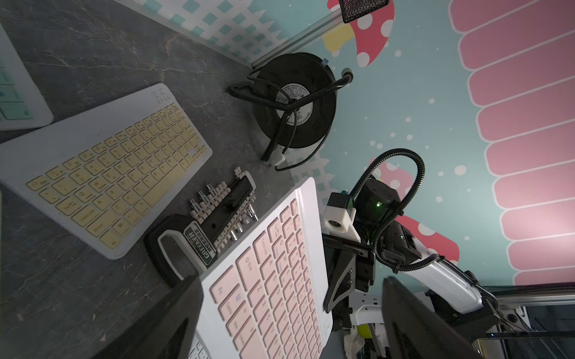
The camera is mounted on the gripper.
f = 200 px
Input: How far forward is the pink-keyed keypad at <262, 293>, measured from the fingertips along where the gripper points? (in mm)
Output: 44 mm
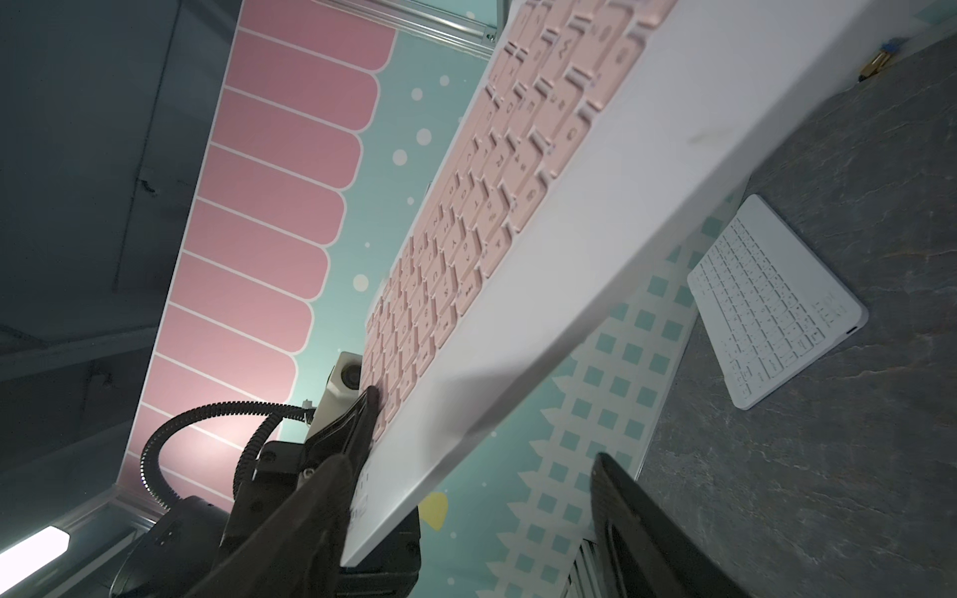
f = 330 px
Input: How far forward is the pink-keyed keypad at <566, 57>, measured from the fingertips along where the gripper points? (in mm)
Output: 55 mm
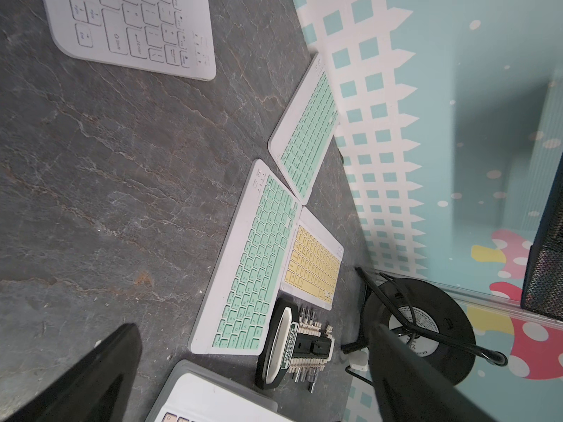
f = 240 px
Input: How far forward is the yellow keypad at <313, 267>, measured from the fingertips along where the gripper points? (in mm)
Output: 319 mm
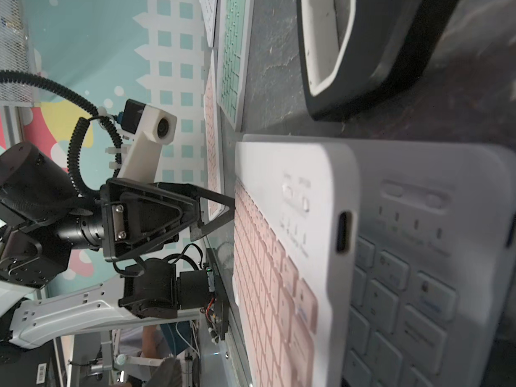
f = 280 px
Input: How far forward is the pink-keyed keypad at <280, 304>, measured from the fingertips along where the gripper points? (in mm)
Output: 21 mm
